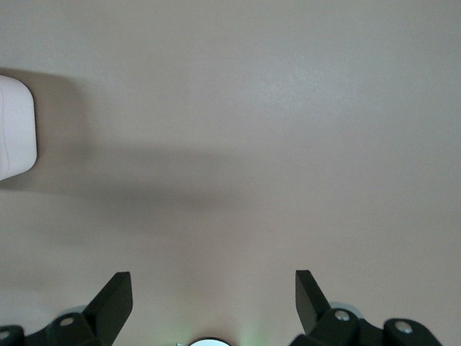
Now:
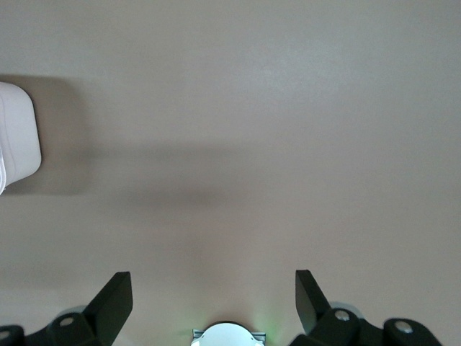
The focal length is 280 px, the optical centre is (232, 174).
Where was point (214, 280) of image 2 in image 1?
[203, 293]
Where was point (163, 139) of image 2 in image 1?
[163, 146]
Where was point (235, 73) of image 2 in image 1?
[241, 86]
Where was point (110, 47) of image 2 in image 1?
[118, 50]
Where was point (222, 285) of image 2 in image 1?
[211, 299]
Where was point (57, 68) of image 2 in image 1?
[62, 66]
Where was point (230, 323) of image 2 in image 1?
[215, 340]
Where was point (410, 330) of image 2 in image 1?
on the gripper
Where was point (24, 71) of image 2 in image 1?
[28, 66]
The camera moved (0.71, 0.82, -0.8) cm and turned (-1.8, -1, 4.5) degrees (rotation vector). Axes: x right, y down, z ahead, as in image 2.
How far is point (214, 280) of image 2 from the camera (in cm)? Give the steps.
In image 1: (203, 293)
Lens distortion: small
Without the rotation = (203, 293) rotated by (1.8, 1, -4.5) degrees = (217, 284)
Parallax in y = 284 − 280 = 4 px, too small to triangulate
Depth ≈ 67.8 cm
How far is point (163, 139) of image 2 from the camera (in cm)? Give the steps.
In image 1: (163, 146)
Lens distortion: small
Without the rotation = (163, 146) rotated by (1.8, 1, -4.5) degrees = (166, 143)
Parallax in y = 143 − 139 = 4 px, too small to triangulate
Depth ≈ 59.8 cm
